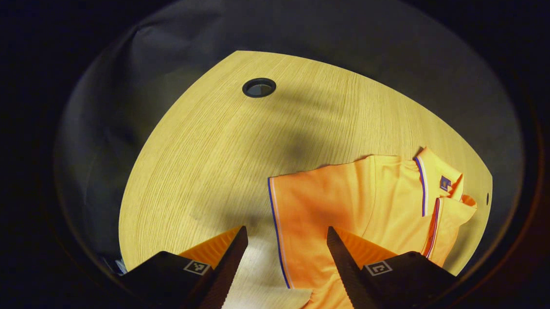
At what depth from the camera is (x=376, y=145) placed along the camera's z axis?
0.195 metres

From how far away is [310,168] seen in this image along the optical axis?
0.610 ft

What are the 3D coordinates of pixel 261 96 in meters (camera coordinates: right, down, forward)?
(-0.023, -0.107, 0.236)

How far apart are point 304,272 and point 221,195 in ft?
0.493

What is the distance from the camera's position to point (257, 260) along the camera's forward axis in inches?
5.68

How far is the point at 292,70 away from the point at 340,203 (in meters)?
0.277

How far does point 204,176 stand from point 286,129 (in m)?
0.131

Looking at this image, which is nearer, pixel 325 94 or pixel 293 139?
pixel 293 139

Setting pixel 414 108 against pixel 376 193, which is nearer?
pixel 376 193

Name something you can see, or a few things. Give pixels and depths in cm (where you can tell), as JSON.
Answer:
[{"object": "sleeve", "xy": [312, 214], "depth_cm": 16.3}, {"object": "shirt", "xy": [366, 204], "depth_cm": 16.3}, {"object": "collar", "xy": [436, 180]}, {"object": "table", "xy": [210, 151], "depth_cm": 20.1}]

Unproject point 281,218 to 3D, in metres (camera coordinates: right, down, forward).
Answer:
(0.007, 0.082, 0.163)

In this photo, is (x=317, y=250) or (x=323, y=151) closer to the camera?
(x=317, y=250)

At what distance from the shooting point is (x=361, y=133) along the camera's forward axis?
0.204 meters

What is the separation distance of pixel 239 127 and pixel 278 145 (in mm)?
65

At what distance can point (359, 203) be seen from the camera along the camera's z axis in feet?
0.538

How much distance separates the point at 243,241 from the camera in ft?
0.435

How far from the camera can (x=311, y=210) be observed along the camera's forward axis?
16.6 centimetres

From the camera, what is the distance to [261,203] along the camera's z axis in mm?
172
